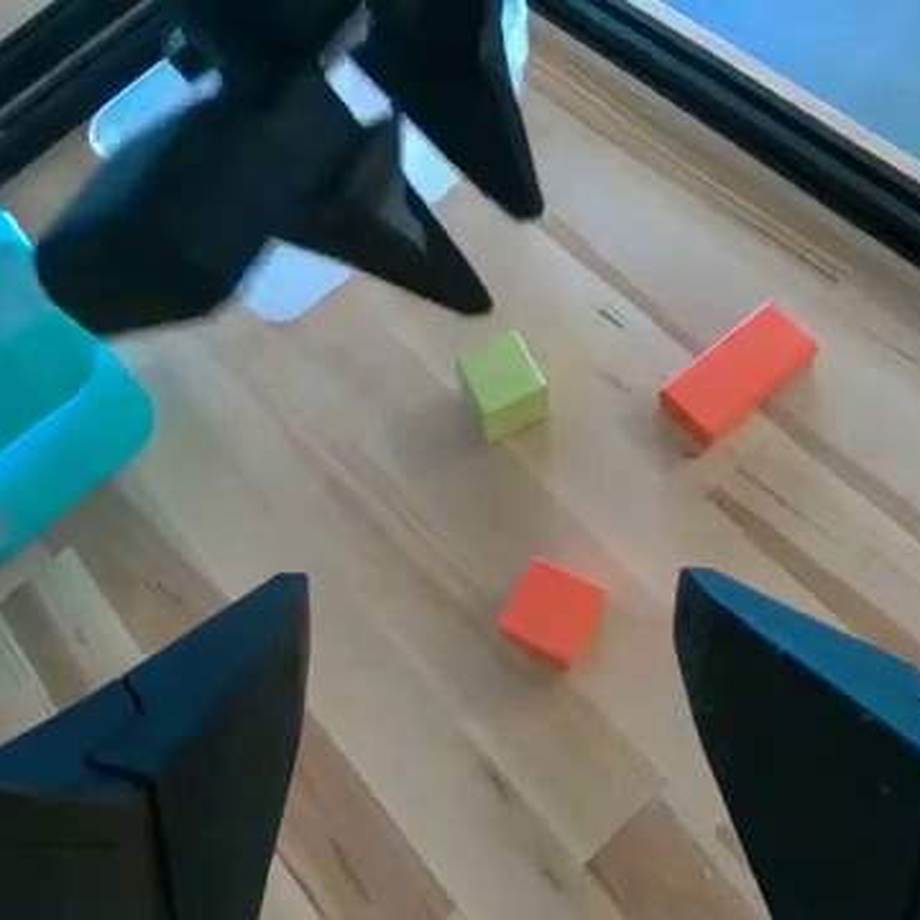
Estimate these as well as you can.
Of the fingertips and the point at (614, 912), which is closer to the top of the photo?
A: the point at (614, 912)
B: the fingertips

B

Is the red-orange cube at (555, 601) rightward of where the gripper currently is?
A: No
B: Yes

B

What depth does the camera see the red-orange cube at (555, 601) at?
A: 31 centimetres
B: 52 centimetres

A

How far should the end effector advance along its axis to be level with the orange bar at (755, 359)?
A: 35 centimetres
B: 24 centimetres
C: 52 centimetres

B

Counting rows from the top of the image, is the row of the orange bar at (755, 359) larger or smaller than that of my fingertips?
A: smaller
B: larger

A

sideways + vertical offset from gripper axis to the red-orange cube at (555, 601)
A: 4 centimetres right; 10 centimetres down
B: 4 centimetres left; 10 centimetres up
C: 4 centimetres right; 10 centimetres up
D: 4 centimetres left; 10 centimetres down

A

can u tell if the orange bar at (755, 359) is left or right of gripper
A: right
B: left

A

